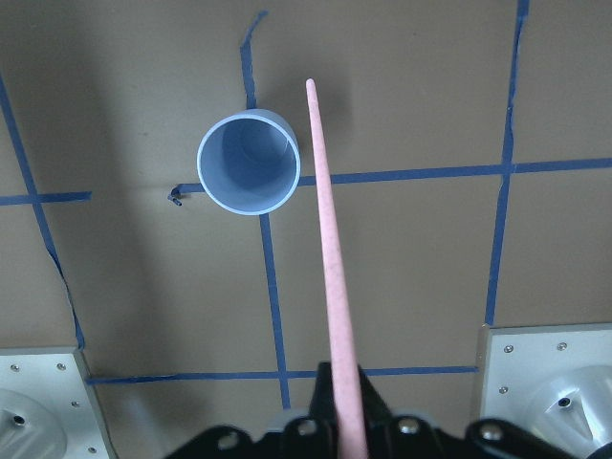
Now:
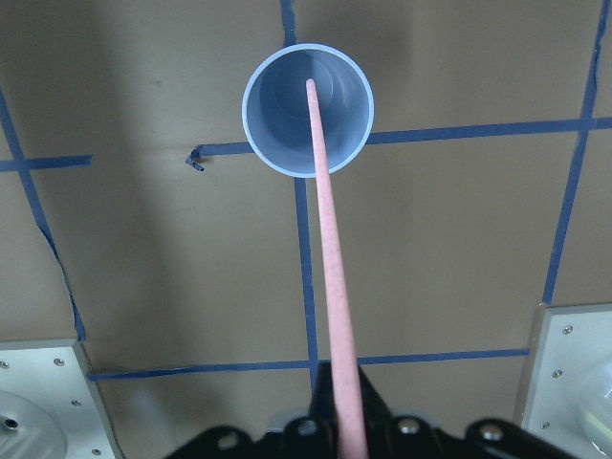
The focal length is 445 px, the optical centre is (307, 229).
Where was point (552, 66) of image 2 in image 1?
[472, 120]
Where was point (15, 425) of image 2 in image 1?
[22, 421]
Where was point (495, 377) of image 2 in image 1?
[448, 391]
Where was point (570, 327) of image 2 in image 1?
[511, 347]
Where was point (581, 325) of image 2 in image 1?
[522, 345]
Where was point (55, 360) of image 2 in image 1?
[58, 365]
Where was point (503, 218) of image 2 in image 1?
[442, 248]
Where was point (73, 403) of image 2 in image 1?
[72, 404]
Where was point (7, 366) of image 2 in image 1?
[17, 369]
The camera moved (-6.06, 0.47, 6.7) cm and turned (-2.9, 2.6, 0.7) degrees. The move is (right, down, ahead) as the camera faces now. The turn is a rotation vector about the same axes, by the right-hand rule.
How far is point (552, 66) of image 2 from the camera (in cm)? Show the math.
Match in image 1: (472, 120)
Lens distortion: small
Corrected for the turn = (472, 120) rotated by (2.9, -2.6, -0.7) degrees = (450, 96)
Disparity in x = 450 - 552 = -102 px
Pixels from centre = 450 - 307 = 143 px
Depth = (focal length * move right - pixels from centre * move ahead) / disparity = (445 * (-6.06) - 143 * 6.7) / (-102) = (-2696.7 - 958.1) / (-102) = -3654.8 / (-102) = 35.8 cm
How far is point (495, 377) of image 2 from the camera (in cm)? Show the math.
Match in image 1: (448, 391)
Lens distortion: small
Corrected for the turn = (448, 391) rotated by (2.9, -2.6, -0.7) degrees = (426, 362)
Disparity in x = 426 - 495 = -69 px
Pixels from centre = 426 - 307 = 119 px
Depth = (focal length * move right - pixels from centre * move ahead) / disparity = (445 * (-6.06) - 119 * 6.7) / (-69) = (-2696.7 - 797.3) / (-69) = -3494 / (-69) = 50.6 cm
